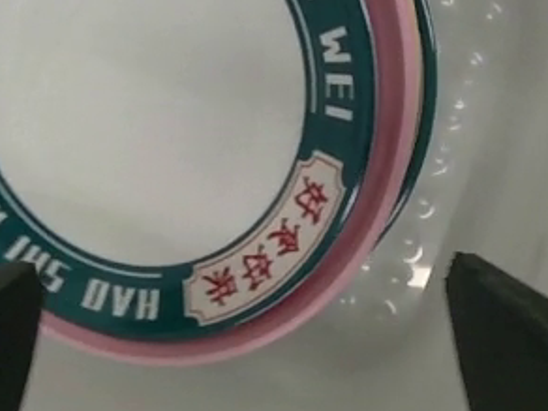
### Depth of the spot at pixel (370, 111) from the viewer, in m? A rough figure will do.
0.22 m

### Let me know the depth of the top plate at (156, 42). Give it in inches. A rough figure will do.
11 in

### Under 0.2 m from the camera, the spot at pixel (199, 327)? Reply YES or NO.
NO

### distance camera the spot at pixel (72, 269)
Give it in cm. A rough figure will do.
28 cm

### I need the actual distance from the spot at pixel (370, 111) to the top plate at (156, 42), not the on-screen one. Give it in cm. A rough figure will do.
9 cm

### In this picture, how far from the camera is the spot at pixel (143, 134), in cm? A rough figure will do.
28 cm

